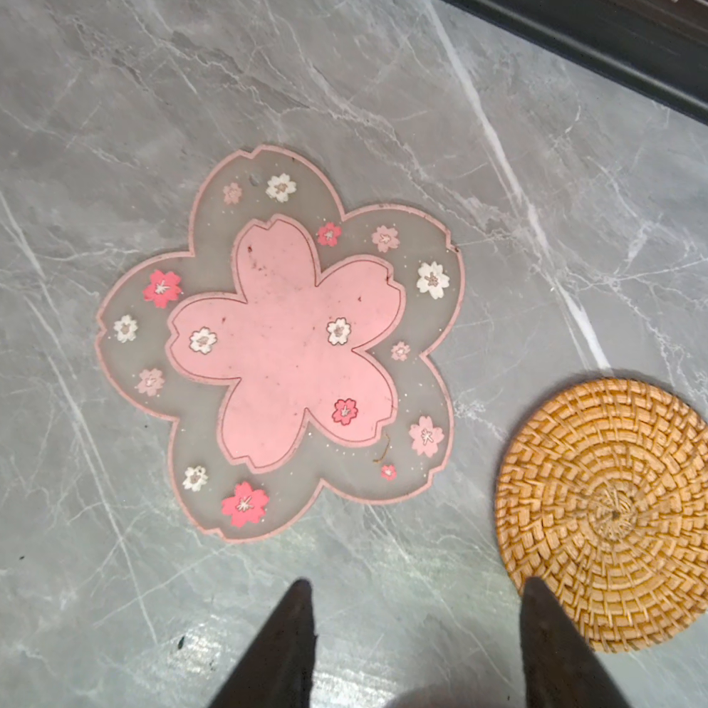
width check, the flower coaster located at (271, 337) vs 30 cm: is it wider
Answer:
no
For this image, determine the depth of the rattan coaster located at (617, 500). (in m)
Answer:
0.207 m
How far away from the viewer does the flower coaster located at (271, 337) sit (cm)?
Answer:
20.4 cm
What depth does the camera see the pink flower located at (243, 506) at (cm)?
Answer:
19.9 cm
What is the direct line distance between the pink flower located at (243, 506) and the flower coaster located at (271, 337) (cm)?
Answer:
6.7 cm
